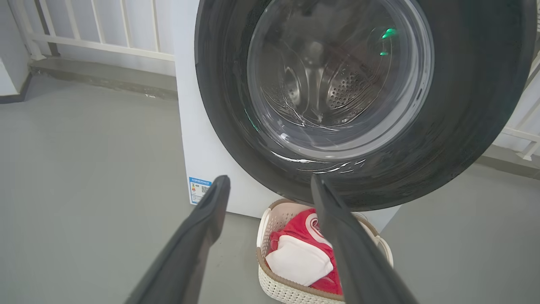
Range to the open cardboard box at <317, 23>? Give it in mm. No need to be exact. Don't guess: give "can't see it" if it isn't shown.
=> can't see it
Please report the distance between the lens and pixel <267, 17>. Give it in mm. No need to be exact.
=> 362 millimetres
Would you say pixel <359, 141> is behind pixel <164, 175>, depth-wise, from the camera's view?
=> no
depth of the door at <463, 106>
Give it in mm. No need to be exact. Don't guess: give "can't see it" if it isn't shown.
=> 329 millimetres
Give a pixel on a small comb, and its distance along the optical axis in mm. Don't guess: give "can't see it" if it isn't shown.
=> can't see it
